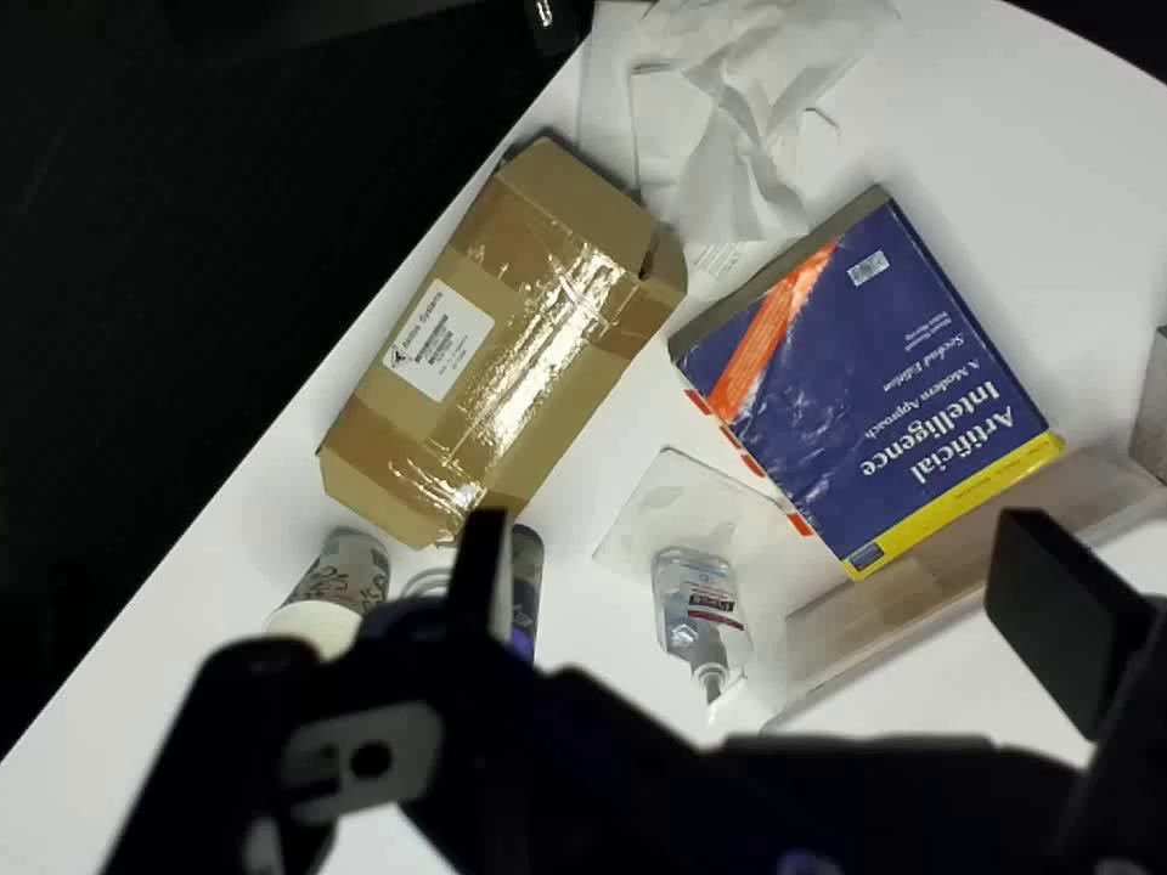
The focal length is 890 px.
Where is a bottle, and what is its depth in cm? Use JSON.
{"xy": [704, 636], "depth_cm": 65.5}
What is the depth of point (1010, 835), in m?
0.084
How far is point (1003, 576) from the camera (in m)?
0.155
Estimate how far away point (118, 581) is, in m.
1.720
